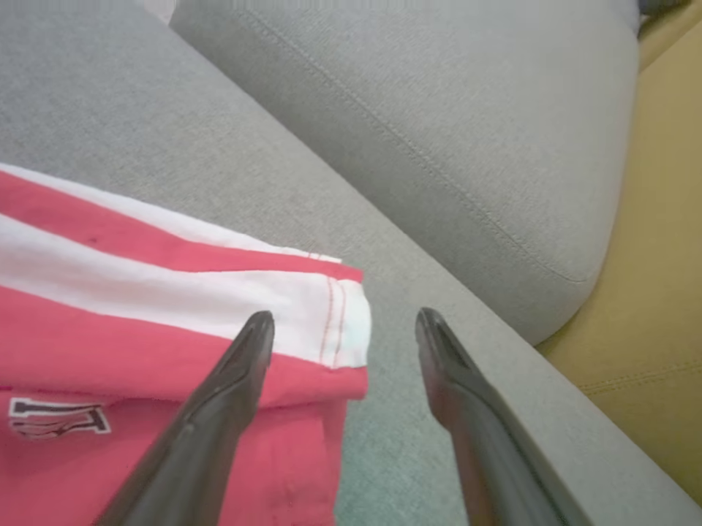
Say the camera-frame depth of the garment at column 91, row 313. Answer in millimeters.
Roughly 110 millimeters.
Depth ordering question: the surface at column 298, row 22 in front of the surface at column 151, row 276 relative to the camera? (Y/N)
N.
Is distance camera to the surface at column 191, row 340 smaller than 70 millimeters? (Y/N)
N.
